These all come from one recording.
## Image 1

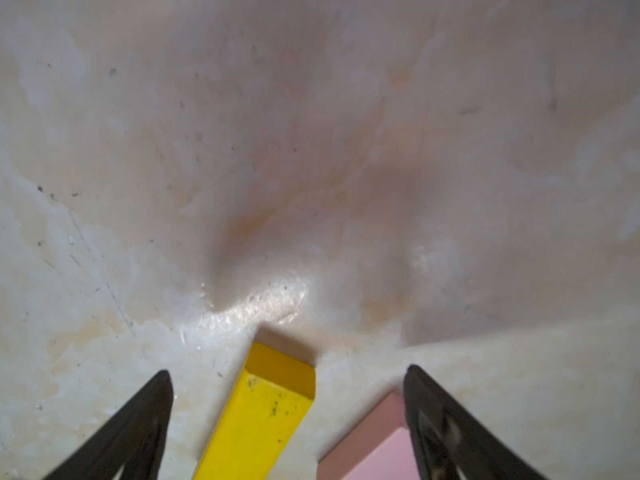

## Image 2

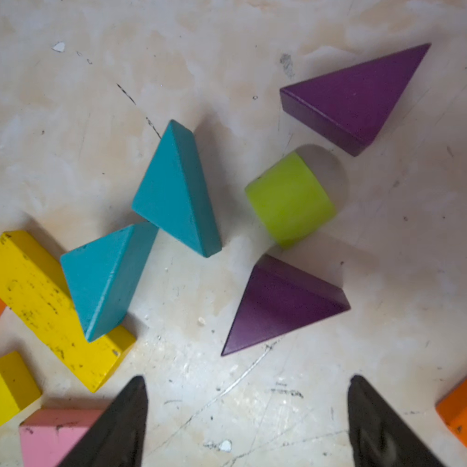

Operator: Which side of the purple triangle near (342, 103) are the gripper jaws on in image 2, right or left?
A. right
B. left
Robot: B. left
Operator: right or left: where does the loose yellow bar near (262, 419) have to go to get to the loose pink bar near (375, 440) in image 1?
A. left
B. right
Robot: B. right
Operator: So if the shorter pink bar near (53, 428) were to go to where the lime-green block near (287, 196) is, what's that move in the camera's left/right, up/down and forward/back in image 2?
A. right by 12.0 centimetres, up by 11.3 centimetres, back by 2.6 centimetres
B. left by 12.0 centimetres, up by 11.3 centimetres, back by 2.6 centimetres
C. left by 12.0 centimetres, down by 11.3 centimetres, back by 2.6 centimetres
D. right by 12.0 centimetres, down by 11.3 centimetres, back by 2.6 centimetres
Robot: A. right by 12.0 centimetres, up by 11.3 centimetres, back by 2.6 centimetres
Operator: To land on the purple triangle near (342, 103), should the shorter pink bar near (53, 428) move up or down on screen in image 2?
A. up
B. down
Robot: A. up
